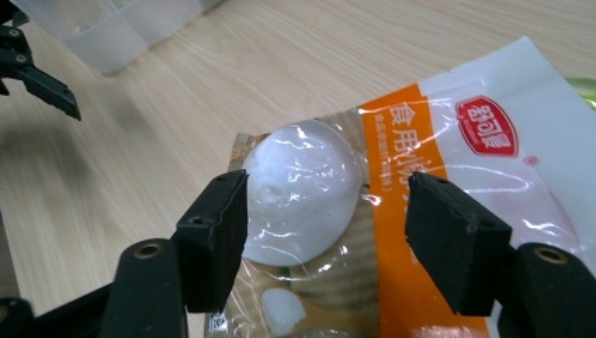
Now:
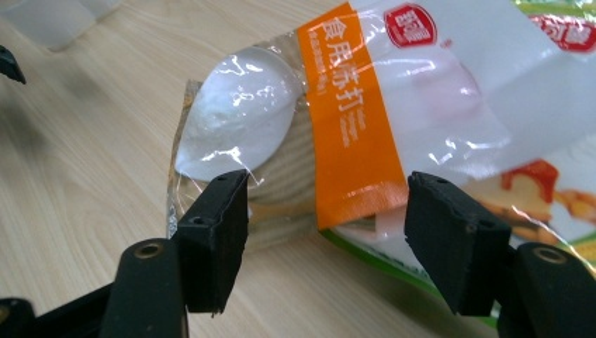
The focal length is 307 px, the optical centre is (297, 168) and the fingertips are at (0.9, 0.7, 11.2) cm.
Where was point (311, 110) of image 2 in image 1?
[374, 206]
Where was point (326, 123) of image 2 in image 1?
[391, 224]
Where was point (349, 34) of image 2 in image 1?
[417, 122]
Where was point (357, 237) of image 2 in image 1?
out of view
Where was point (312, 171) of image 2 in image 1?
[375, 281]
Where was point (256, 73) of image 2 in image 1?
[316, 150]
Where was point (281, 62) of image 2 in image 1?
[343, 142]
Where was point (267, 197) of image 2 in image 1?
[322, 298]
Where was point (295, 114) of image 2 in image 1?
[357, 207]
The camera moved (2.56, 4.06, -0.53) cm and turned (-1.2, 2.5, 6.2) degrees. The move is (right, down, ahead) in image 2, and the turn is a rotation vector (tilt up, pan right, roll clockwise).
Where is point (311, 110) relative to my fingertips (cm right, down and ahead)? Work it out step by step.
Match in image 1: (374, 206)
Lens distortion: small
Without the rotation = (374, 206) rotated by (1.2, -2.5, -6.2) degrees = (363, 191)
Shift in y = 191 − 110 = 81 px
Pixels from centre = 191 − 168 = 23 px
Depth = (focal length × move down − pixels from centre × move ahead) / shift = (307 × 4.06 − 23 × (-0.53)) / 81 = (1246.42 − (-12.19)) / 81 = 1258.61 / 81 = 15.5 cm
Right of the camera = (x − centre x) × depth / focal length = (311 − 297) × 15.5 / 307 = 0.7 cm
Down from the camera = (y − centre y) × depth / focal length = (110 − 168) × 15.5 / 307 = -2.9 cm
From the fingertips = (right, down, depth) − fingertips = (0.7, -2.9, 15.5) − (0.9, 0.7, 11.2) = (-0.2, -3.6, 4.3) cm
Between the fingers? no
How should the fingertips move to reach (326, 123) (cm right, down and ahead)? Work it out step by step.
Match in image 1: (391, 224)
Lens distortion: small
Without the rotation = (391, 224) rotated by (1.2, -2.5, -6.2) degrees = (381, 207)
Shift in y = 207 − 123 = 84 px
Pixels from centre = 207 − 168 = 39 px
Depth = (focal length × move down − pixels from centre × move ahead) / shift = (307 × 4.06 − 39 × (-0.53)) / 84 = (1246.42 − (-20.67)) / 84 = 1267.09 / 84 = 15.1 cm
Right of the camera = (x − centre x) × depth / focal length = (326 − 297) × 15.1 / 307 = 1.4 cm
Down from the camera = (y − centre y) × depth / focal length = (123 − 168) × 15.1 / 307 = -2.2 cm
From the fingertips = (right, down, depth) − fingertips = (1.4, -2.2, 15.1) − (0.9, 0.7, 11.2) = (0.5, -2.9, 3.9) cm
Between the fingers? no
